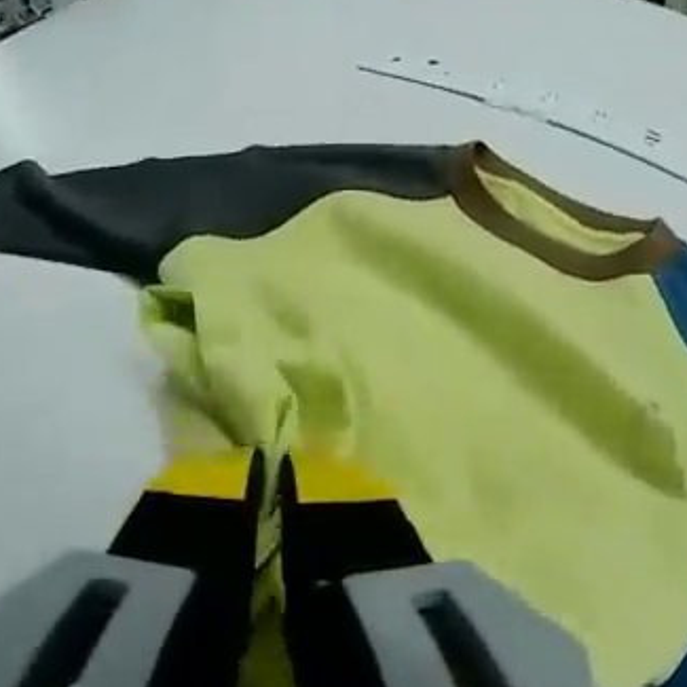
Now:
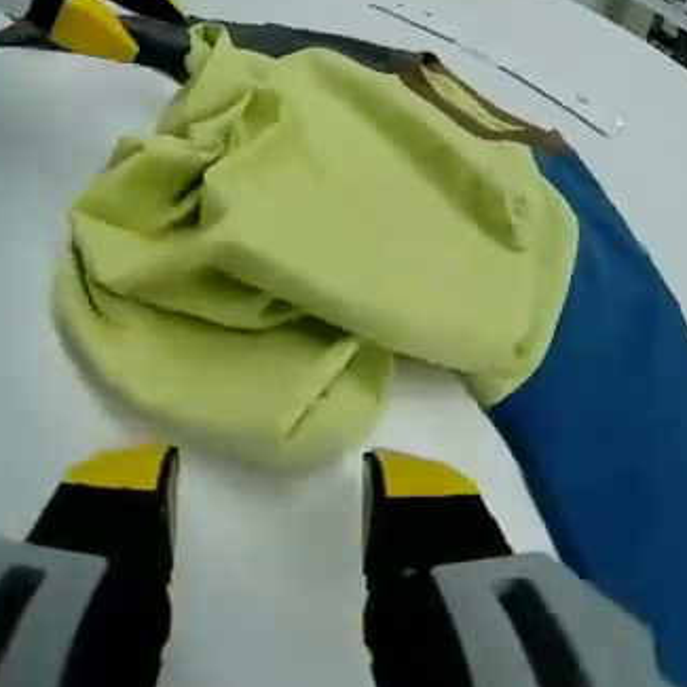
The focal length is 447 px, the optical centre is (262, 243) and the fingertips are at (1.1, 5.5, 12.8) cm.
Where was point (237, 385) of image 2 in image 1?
out of view
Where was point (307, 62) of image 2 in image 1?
[329, 224]
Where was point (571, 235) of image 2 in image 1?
out of view
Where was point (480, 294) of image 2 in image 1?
[650, 597]
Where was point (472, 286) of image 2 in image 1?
[640, 590]
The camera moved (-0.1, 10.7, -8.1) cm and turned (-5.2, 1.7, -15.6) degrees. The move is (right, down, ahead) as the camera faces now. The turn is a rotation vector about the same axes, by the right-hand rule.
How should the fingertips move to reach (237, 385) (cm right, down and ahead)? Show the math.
Same point in image 1: out of view, so can't triangulate
Estimated depth: about 13.5 cm
Right of the camera: about -0.8 cm
Down from the camera: about 4.5 cm
Offset = (right, down, depth) - fingertips = (-0.8, 4.5, 13.5) - (1.1, 5.5, 12.8) = (-1.9, -1.0, 0.7) cm
Between the fingers? maybe
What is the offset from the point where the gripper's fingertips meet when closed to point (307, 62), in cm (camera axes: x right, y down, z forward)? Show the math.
Same point in image 1: (329, 224)
Lens distortion: too large to triangulate
Estimated depth: about 29.5 cm
Right of the camera: about 3.2 cm
Down from the camera: about -12.8 cm
Offset = (right, down, depth) - fingertips = (3.2, -12.8, 29.5) - (1.1, 5.5, 12.8) = (2.1, -18.3, 16.7) cm
Between the fingers? no
